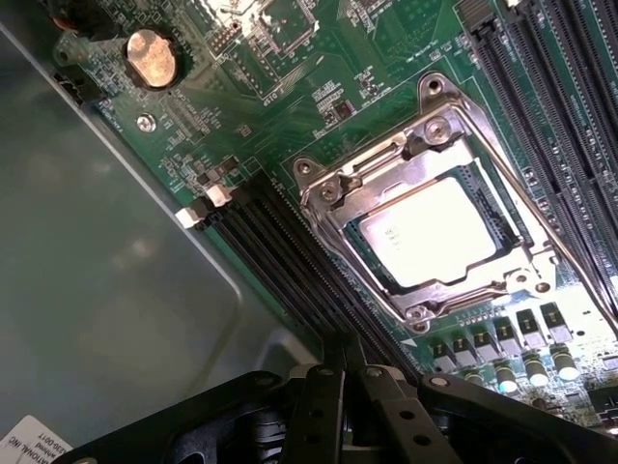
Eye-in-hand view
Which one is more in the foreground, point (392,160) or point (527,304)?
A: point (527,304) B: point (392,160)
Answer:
B
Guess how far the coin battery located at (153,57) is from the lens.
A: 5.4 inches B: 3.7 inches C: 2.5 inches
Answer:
A
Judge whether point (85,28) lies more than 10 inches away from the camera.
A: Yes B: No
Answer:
B
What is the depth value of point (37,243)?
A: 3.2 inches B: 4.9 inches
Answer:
B
